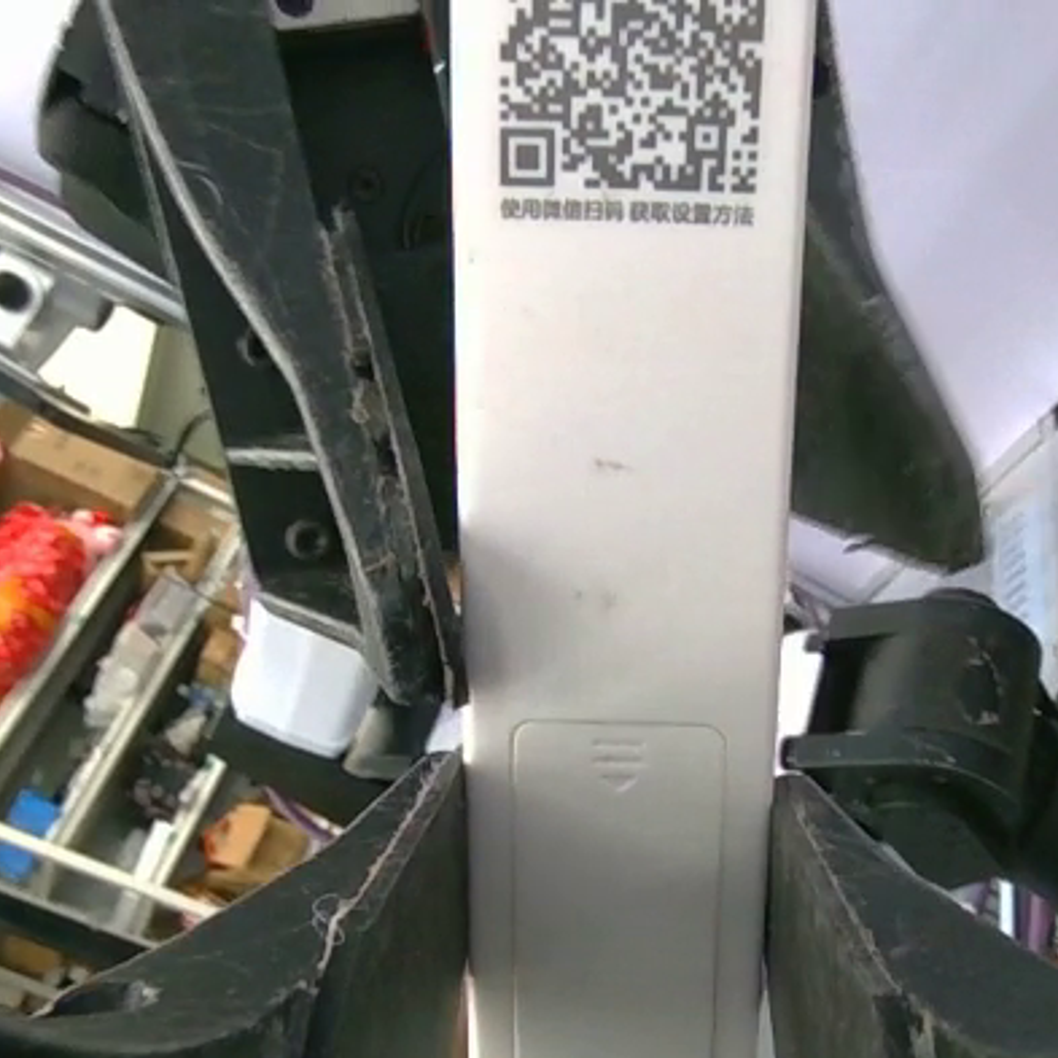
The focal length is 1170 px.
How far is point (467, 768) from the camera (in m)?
0.136
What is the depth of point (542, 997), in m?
0.141
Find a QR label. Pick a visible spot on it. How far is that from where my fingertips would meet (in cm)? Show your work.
Where the fingertips would meet: pixel (617, 782), depth ≈ 14.9 cm
QR label: pixel (631, 74), depth ≈ 11.6 cm
Ahead = object depth − fingertip depth = 11.6 − 14.9 = -3.3 cm
Right of the fingertips ≈ 0.2 cm
Down from the fingertips ≈ -7.5 cm
Total distance = √(ahead² + right² + down²) = √((-3.3)² + 0.2² + (-7.5)²) = 8.2 cm
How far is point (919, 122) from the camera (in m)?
0.556
